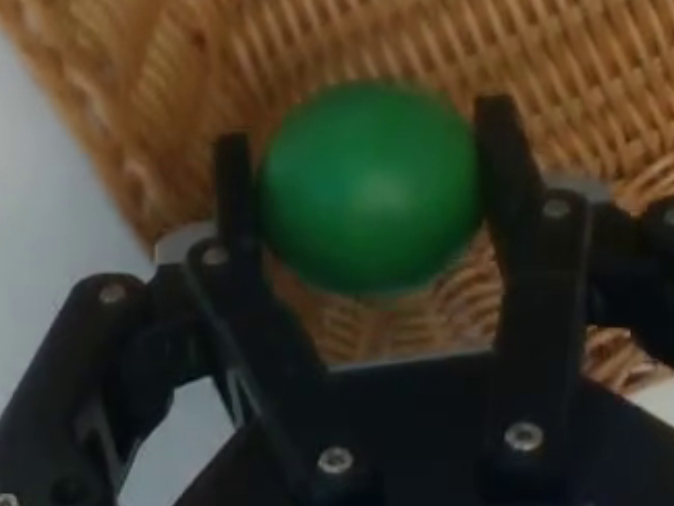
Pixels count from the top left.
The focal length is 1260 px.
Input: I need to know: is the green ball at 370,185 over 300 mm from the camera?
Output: No
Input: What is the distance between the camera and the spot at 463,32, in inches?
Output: 13.2 in
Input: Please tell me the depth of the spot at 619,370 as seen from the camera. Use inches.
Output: 13.6 in
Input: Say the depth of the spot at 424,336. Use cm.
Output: 36.7 cm
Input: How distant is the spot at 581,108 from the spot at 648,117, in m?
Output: 0.019 m
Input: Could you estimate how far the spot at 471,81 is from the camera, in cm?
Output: 34.2 cm
